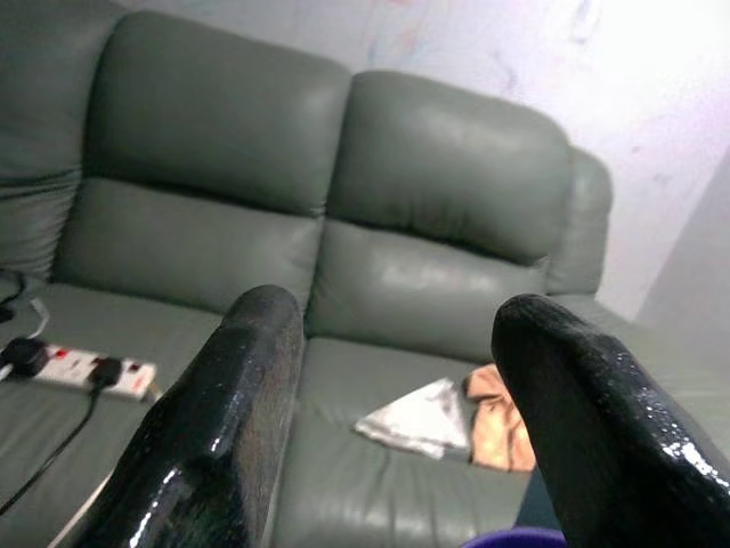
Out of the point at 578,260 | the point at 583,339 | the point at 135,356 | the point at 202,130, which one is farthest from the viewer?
the point at 578,260

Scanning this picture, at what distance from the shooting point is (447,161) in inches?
37.64

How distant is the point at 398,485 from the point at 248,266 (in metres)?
0.513

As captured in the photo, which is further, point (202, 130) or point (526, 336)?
point (202, 130)

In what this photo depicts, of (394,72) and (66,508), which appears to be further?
(394,72)

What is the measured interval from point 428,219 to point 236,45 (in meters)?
0.535

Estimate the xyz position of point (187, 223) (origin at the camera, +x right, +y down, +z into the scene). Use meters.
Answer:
(-0.366, -0.099, 0.925)

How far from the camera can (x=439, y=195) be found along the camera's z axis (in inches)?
38.12

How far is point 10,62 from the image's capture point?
853 mm

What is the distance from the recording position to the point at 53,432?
1.873ft

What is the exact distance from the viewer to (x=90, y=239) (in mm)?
903

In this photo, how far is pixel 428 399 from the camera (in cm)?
82.7

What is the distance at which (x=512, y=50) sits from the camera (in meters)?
1.172

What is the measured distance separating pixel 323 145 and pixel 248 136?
0.494 ft

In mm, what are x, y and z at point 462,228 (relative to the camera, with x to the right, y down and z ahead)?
(199, -94, 1005)

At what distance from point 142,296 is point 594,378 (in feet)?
3.178

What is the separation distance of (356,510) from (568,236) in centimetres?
79.7

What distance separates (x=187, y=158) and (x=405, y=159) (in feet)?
1.429

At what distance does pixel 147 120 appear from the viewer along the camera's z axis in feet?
2.950

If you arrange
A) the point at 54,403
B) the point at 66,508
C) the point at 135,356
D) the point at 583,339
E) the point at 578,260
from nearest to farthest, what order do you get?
the point at 583,339 < the point at 66,508 < the point at 54,403 < the point at 135,356 < the point at 578,260

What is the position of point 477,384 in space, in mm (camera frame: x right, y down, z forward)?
(200, 209, 868)

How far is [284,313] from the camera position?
0.297ft

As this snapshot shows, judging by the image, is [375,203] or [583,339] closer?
[583,339]
